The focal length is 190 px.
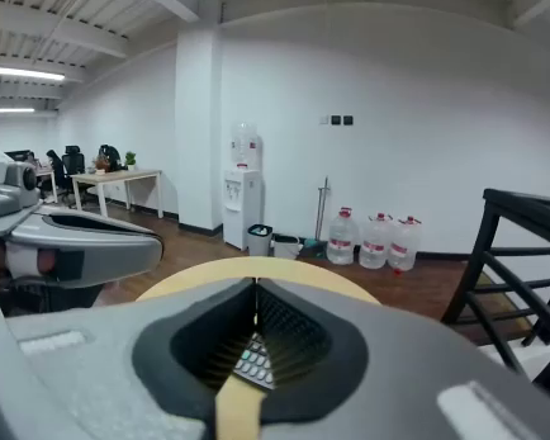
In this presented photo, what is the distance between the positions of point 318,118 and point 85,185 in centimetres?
393.9

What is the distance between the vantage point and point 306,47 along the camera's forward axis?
53.07 inches

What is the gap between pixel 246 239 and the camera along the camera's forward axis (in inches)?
72.99

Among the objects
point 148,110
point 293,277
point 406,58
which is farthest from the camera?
point 148,110

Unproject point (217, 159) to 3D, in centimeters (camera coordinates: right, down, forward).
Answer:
(-59.9, -63.0, 187.8)

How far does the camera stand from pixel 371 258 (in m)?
1.665

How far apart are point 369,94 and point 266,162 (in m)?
1.140

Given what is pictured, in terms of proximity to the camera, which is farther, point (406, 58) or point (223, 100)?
point (223, 100)

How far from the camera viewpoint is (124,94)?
6.499 ft

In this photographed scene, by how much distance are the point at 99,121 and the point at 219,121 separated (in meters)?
2.610

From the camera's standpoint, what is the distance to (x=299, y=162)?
5.752 ft

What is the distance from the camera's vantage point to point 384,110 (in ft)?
4.606

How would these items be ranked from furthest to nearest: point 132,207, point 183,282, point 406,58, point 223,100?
point 132,207, point 223,100, point 406,58, point 183,282

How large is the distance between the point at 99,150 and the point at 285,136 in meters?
2.666

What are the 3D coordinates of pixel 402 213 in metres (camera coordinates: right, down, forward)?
(1.181, -0.031, 1.649)

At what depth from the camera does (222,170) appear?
6.505ft

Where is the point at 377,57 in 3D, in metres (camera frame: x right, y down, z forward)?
(0.940, -1.367, 1.242)

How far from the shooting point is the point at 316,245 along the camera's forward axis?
6.133ft

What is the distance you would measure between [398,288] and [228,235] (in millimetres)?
1592

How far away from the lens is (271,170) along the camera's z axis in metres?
1.844

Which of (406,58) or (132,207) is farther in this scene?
(132,207)

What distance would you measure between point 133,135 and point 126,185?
3.019ft
